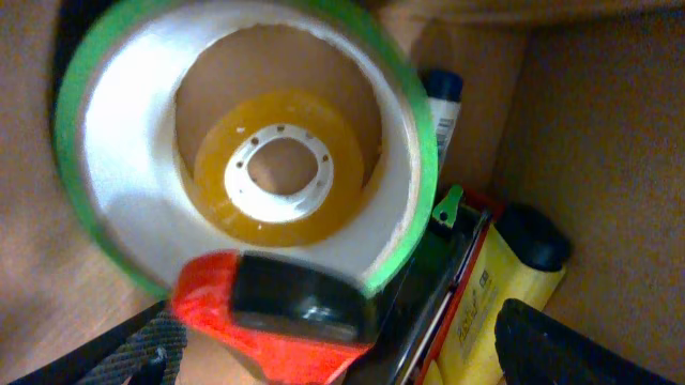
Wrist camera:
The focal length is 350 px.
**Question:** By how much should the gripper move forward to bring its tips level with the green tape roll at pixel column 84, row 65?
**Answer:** 7 millimeters

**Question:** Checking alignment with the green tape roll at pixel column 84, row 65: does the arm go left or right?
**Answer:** left

